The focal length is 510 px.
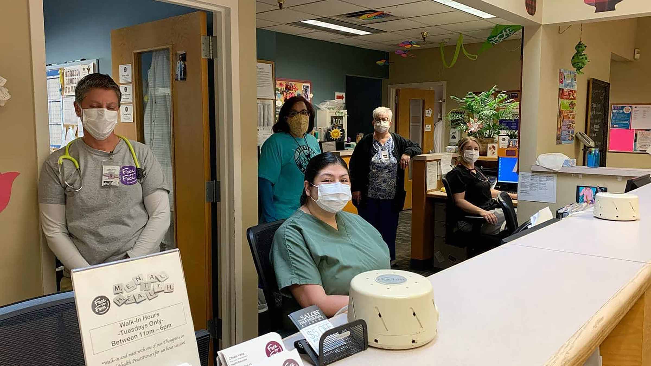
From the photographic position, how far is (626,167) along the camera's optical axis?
24.5ft

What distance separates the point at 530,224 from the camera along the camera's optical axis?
87.7 inches

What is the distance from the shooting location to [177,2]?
2104mm

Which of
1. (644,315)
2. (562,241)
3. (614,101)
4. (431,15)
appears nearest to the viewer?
(644,315)

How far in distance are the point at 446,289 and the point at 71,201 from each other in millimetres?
1365

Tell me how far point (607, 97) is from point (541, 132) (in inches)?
89.8

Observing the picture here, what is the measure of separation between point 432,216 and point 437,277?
3.39m

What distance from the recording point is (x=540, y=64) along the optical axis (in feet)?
13.5

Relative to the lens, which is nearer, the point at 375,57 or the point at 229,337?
the point at 229,337

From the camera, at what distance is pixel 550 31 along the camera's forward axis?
419cm

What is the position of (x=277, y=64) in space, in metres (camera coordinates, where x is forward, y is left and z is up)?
(6.75, 0.63, 1.56)

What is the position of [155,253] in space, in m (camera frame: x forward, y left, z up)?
(0.73, 0.24, -0.10)

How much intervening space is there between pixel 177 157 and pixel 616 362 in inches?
83.1

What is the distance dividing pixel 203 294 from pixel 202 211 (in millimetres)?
419

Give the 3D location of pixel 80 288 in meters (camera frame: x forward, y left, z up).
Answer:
(0.66, 0.32, -0.14)

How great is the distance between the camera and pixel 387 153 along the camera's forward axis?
3990mm

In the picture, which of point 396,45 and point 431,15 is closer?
point 431,15

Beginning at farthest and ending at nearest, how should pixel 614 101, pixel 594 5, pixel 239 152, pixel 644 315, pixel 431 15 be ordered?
pixel 614 101 → pixel 431 15 → pixel 594 5 → pixel 239 152 → pixel 644 315

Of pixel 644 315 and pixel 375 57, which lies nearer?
pixel 644 315

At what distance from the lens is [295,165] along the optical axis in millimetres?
2982

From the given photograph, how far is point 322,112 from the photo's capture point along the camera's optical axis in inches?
290

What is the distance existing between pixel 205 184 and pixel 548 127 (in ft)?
10.2

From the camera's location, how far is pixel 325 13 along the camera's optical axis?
532 centimetres
